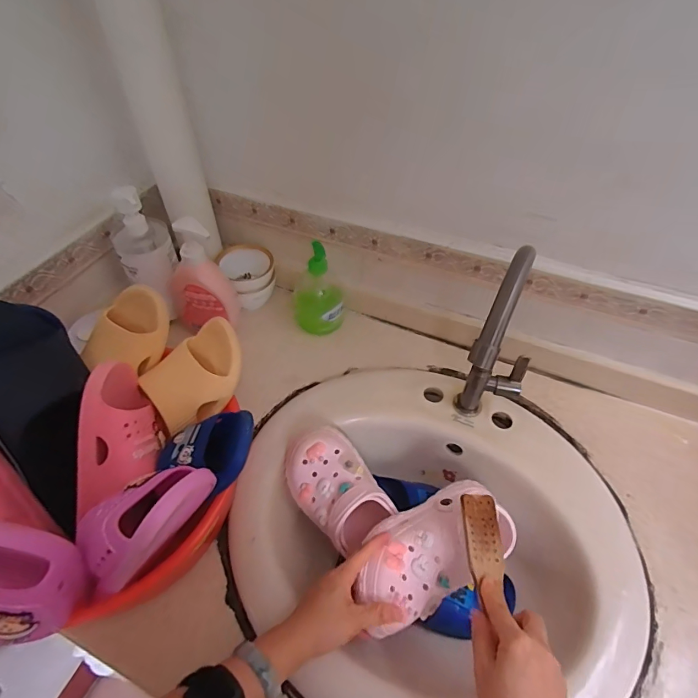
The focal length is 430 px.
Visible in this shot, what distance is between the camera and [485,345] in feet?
1.150

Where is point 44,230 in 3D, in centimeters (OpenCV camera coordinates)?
(-43.1, -16.8, 60.9)

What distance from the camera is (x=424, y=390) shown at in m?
0.660

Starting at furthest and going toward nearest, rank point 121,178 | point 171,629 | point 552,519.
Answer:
1. point 121,178
2. point 552,519
3. point 171,629

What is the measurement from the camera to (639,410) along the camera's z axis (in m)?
0.653

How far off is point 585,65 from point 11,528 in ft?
2.575

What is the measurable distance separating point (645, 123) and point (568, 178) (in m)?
0.107

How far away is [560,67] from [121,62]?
0.573 m

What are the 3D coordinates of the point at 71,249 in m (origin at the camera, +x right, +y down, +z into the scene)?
(-0.412, -0.148, 0.639)

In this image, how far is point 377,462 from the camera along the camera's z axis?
664mm

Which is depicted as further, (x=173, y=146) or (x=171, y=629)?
(x=173, y=146)

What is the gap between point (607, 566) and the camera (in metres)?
0.489

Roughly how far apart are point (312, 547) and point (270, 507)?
8.5 cm

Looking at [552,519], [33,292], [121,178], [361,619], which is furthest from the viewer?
[121,178]

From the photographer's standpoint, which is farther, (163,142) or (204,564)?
(163,142)

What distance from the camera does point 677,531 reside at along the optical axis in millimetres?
534

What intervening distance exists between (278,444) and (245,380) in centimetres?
12.8

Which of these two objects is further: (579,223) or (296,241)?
(296,241)

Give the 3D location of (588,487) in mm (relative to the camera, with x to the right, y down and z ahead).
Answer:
(313, 181, 561)

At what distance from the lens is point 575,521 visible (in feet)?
1.713

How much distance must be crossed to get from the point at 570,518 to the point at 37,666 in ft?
3.276

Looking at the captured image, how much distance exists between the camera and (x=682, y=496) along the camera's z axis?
1.854 ft

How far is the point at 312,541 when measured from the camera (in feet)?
1.863
